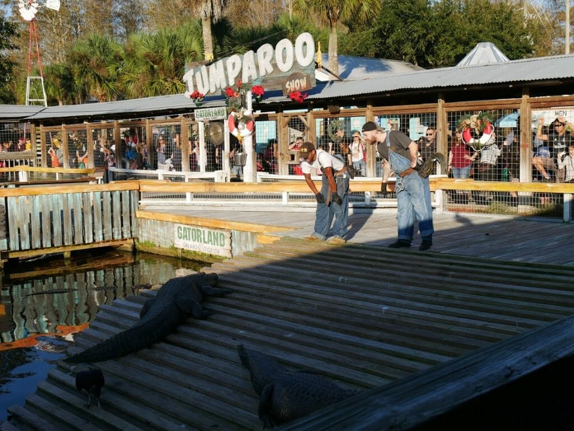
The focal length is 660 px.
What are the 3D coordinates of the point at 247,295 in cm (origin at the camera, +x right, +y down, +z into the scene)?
(-44, 90, 741)

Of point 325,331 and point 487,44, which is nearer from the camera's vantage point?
point 325,331

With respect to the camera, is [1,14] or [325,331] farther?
[1,14]

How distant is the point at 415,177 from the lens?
317 inches

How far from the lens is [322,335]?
6012mm

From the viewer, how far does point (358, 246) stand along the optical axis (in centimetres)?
883

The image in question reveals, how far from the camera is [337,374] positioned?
16.8 feet

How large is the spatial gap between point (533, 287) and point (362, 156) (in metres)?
10.3

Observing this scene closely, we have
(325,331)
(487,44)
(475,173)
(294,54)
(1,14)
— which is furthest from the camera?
(1,14)

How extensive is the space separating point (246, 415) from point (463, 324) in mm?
2220

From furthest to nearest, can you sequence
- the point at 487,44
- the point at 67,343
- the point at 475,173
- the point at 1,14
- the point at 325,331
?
the point at 1,14 → the point at 487,44 → the point at 475,173 → the point at 67,343 → the point at 325,331

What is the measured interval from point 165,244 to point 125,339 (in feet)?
26.9

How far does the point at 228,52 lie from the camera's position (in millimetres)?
27750

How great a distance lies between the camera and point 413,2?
36.3 meters

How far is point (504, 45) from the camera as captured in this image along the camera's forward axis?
34.9 meters

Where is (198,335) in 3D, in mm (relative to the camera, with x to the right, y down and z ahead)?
(-868, 1175, 6461)

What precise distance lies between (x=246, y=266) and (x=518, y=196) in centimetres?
597

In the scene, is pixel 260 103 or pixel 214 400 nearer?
pixel 214 400

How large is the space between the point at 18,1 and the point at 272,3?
97.7 ft

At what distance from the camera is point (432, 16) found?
116ft

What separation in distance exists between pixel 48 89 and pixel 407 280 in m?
33.7

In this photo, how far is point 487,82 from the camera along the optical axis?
14.0 meters

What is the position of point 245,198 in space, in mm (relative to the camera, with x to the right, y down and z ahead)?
(-905, -358, 14328)
